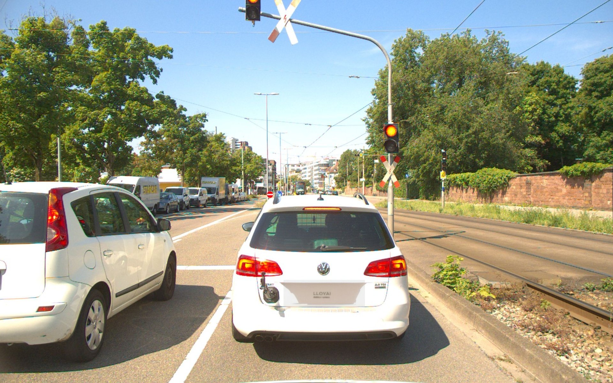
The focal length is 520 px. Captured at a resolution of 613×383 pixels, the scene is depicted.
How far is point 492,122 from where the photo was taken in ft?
167

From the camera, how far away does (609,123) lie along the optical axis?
79.1 metres

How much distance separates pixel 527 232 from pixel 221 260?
9.72 meters

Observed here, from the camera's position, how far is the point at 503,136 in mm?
50398

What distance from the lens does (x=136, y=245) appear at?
18.8 feet

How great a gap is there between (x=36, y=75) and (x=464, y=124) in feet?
129

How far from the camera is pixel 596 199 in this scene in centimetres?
2562

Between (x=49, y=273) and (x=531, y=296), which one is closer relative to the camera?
(x=49, y=273)

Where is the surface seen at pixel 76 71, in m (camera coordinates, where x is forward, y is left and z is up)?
(25.97, 11.83, 5.64)

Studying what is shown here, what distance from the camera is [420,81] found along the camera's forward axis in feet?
181

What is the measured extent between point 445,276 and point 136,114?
1085 inches

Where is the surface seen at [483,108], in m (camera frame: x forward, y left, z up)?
(50.83, -16.92, 7.54)

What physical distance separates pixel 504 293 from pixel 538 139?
240ft

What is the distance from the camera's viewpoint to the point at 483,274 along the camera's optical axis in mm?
8262

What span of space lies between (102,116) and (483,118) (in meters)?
34.6

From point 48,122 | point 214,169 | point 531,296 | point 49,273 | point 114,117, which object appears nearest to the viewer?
point 49,273

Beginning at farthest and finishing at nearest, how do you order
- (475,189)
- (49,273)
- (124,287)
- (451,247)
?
(475,189) > (451,247) > (124,287) > (49,273)

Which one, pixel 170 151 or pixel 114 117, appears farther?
pixel 170 151

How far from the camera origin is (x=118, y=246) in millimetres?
5197

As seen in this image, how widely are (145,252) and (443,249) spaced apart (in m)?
7.58

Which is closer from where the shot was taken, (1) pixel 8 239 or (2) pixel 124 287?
(1) pixel 8 239

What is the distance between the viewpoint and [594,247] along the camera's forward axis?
38.9 ft

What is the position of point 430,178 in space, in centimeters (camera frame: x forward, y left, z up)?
(5447, -1259, 96)
